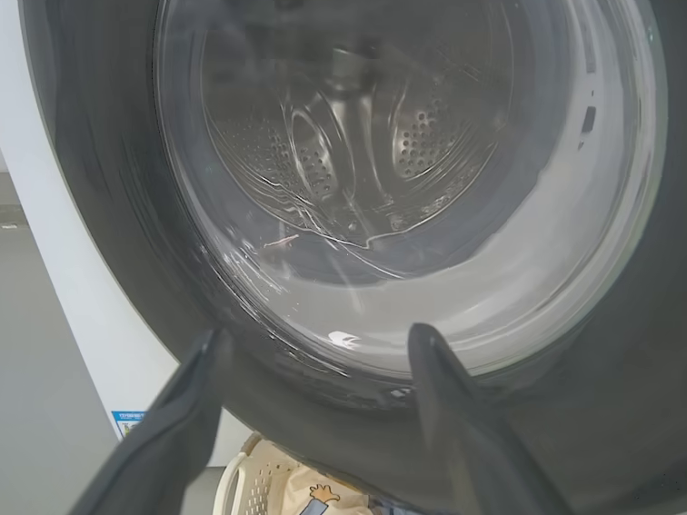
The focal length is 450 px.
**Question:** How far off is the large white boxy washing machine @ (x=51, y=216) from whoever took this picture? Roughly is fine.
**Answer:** 368 millimeters.

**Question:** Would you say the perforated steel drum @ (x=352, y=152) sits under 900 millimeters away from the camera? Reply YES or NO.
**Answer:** YES

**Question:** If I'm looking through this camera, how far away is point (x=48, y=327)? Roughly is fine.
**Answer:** The depth is 806 millimeters.

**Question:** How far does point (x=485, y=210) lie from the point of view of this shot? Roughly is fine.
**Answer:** 416 millimeters.

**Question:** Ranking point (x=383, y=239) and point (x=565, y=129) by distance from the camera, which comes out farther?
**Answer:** Point (x=383, y=239) is deeper.

